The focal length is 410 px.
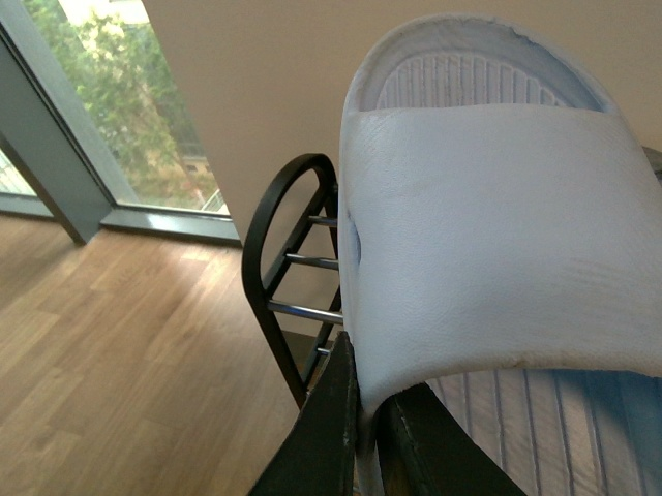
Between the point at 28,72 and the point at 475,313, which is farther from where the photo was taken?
the point at 28,72

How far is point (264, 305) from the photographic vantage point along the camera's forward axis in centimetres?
35.3

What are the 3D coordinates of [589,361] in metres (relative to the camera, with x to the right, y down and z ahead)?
(0.041, 0.017, 0.065)

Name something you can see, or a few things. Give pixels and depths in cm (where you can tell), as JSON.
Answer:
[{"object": "chrome-barred shoe rack", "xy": [276, 243]}, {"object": "matching ribbed-sole slide", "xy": [498, 239], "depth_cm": 7.6}]

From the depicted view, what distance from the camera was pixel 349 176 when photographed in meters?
0.10

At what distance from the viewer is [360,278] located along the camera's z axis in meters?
0.09

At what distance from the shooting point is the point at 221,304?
1068mm

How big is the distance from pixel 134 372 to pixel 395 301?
1031 mm

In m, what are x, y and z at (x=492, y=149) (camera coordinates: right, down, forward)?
(0.037, -0.023, 0.093)

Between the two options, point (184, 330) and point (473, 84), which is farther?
point (184, 330)

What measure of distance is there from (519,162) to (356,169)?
38mm

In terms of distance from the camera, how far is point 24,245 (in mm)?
1413

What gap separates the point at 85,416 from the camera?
88.7cm

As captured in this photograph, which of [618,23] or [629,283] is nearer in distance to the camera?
[629,283]

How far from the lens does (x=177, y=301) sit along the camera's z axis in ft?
3.63

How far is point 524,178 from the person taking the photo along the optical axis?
0.09m

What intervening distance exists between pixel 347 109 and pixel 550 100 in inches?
2.66

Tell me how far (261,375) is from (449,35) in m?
0.85
